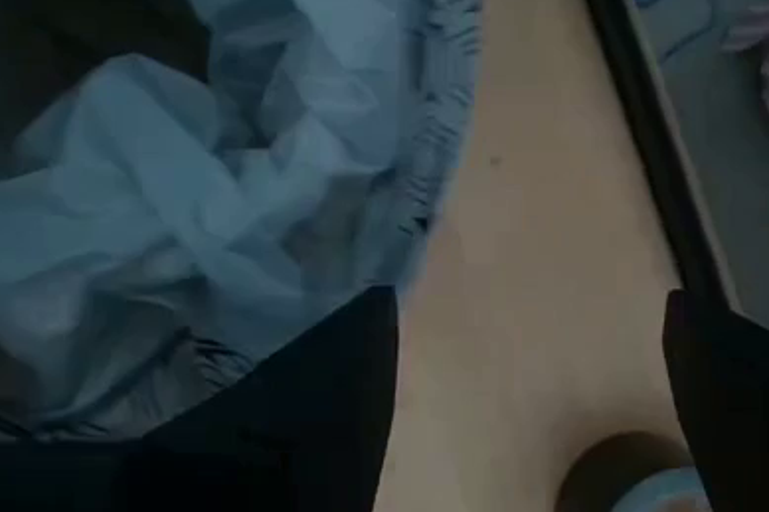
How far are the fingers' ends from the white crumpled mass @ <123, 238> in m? 0.065 metres.
